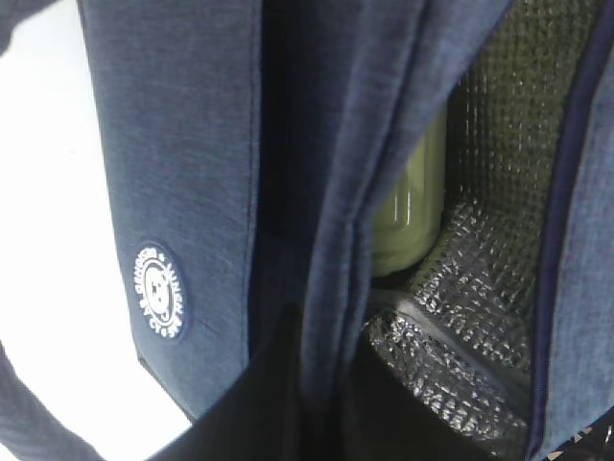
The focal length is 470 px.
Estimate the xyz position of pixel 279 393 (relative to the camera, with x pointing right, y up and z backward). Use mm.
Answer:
(-4, -29, -78)

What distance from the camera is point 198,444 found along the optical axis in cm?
6.4

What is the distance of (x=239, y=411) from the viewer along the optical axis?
0.240 ft

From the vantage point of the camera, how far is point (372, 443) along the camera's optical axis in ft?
0.21

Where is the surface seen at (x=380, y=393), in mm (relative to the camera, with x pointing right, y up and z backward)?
(12, -30, -79)

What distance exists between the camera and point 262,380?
0.270ft

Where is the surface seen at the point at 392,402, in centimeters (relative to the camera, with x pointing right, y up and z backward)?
(1.4, -3.0, -7.6)

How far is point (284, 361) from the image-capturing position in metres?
0.09

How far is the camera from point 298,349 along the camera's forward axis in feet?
0.30

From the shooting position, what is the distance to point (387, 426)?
2.71 inches

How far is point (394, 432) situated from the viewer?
0.07 meters

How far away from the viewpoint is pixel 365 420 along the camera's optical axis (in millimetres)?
71
